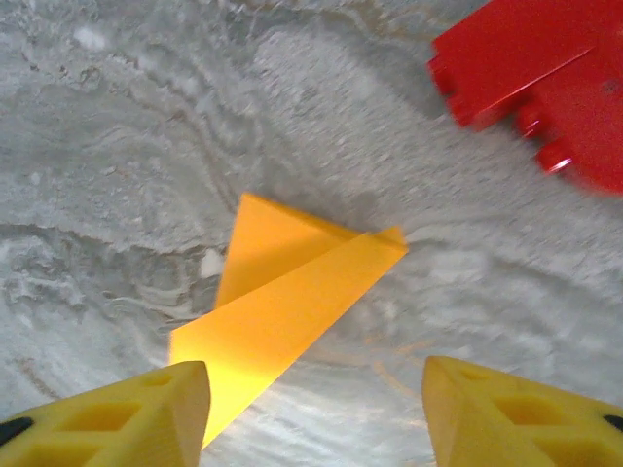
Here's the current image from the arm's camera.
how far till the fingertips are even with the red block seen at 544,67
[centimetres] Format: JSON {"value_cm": 6.2}
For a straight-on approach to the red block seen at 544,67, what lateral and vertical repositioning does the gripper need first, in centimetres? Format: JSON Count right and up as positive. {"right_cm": 7.3, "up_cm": 6.9}
